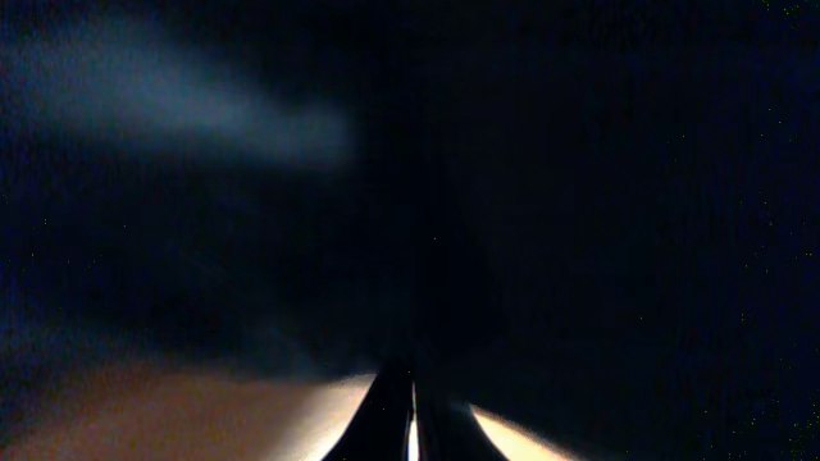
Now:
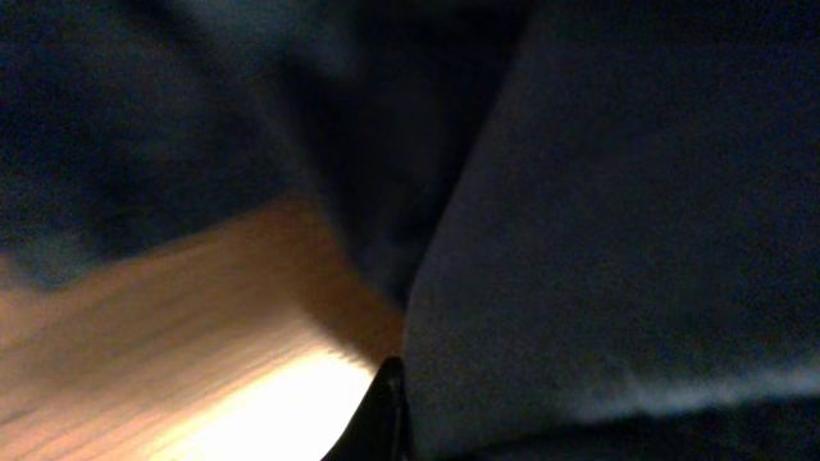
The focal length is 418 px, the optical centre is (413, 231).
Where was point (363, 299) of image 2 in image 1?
out of view
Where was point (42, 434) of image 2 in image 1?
out of view
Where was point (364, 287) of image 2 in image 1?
out of view
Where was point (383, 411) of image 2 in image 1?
on the gripper
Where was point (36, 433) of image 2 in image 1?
out of view
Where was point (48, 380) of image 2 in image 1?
out of view
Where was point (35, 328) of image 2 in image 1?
out of view
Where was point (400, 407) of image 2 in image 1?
on the gripper
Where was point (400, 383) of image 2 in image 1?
on the gripper
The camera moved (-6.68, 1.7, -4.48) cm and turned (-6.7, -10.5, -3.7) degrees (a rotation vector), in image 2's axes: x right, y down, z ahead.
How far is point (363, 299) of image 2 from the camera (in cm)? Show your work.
Match in image 1: out of view, so can't triangulate
Depth by eye: about 13.1 cm
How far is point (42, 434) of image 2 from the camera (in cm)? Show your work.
Match in image 1: out of view, so can't triangulate
Depth by eye: about 11.0 cm
